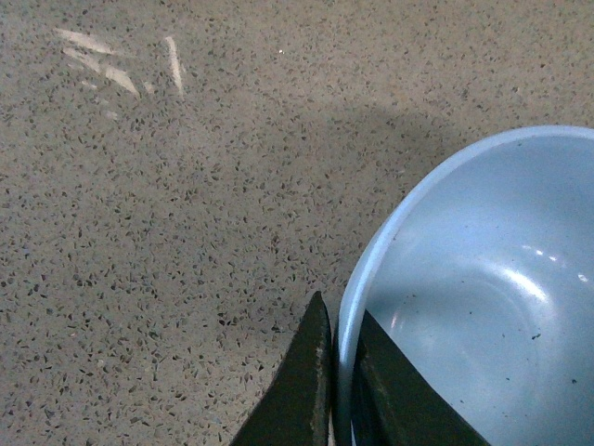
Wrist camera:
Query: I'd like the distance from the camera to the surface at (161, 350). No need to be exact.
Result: The surface at (161, 350) sits about 6 inches away.
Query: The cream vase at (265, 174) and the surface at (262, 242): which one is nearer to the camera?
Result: I don't see the cream vase anywhere in the frame.
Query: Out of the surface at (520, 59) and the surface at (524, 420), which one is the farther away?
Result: The surface at (520, 59), by depth.
